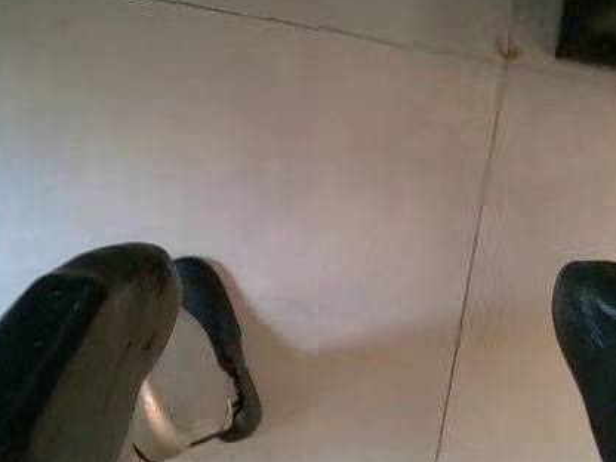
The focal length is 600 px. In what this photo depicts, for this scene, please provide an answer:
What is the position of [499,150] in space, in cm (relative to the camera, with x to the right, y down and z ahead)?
(20.2, -8.5, 62.7)

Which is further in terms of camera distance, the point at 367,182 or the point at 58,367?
the point at 367,182

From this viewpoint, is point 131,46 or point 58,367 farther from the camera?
point 131,46

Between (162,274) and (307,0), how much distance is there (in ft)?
1.871

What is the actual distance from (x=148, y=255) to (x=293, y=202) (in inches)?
21.18

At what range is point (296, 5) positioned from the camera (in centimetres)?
61.3

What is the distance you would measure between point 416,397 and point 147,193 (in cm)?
36.0

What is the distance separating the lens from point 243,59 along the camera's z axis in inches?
24.30

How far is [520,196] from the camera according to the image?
24.81 inches

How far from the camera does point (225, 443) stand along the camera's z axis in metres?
0.647

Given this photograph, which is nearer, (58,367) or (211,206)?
(58,367)

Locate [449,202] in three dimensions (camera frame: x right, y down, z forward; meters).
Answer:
(0.150, -0.031, 0.632)

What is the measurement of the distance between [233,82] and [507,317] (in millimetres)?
382

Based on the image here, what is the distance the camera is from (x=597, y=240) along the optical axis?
633 millimetres

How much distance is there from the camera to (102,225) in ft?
2.069

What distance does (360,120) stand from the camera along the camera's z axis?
624mm

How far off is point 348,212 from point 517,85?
22.2cm

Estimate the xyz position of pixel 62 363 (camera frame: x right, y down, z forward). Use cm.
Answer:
(-2.6, 1.4, 6.5)

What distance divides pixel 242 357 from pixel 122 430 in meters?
0.564

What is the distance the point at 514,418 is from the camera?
2.127 ft

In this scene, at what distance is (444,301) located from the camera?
0.640m
